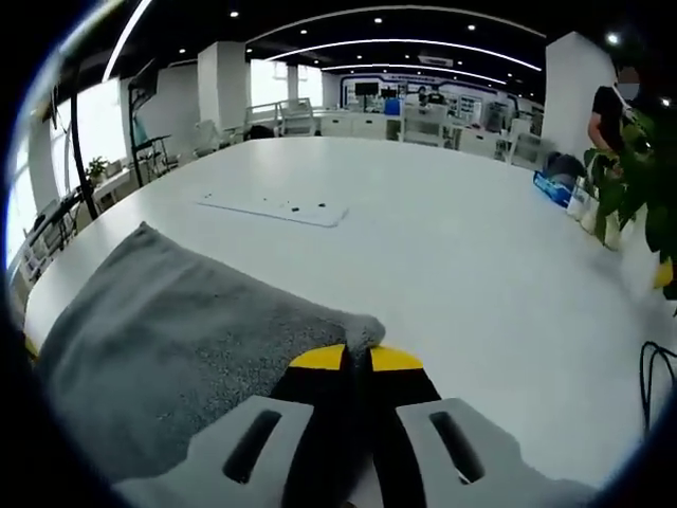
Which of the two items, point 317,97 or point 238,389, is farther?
point 317,97

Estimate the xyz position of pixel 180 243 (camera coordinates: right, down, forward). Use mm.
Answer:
(-203, -4, 212)

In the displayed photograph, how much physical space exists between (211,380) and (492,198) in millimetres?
416

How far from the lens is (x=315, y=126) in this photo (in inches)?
94.96

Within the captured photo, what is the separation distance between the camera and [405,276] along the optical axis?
0.17 meters

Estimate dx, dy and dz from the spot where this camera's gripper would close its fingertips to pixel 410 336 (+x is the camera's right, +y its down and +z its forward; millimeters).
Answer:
(27, 0, 2)

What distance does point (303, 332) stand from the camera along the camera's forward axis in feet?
0.40

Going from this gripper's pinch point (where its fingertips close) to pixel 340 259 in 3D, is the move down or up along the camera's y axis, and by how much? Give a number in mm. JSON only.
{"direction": "up", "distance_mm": 45}

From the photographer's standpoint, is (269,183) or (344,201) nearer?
(344,201)

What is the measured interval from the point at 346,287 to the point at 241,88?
4.87 metres

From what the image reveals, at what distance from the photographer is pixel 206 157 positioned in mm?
674

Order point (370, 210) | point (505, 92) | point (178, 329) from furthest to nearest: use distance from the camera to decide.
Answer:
1. point (505, 92)
2. point (370, 210)
3. point (178, 329)

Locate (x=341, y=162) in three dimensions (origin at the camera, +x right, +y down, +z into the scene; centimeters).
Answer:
(-1.8, -17.6, 44.5)

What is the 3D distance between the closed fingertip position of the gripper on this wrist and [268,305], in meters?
0.07

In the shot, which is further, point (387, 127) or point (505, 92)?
point (505, 92)

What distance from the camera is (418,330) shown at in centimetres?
13.2

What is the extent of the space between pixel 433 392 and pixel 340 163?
0.44 meters

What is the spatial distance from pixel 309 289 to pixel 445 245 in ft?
0.45

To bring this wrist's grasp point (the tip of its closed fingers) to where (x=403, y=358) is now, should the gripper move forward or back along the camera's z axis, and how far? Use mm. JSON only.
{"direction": "back", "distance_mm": 37}

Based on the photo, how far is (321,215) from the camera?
0.26 m

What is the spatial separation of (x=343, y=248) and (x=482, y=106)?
3318 mm

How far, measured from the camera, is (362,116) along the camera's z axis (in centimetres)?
220.0

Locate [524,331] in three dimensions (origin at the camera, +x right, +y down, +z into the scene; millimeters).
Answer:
(129, 63, 120)

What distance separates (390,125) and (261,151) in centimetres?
203.9

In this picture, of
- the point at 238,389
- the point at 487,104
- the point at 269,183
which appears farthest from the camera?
the point at 487,104

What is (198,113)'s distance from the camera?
326.9 cm

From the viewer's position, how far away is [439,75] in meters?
4.47
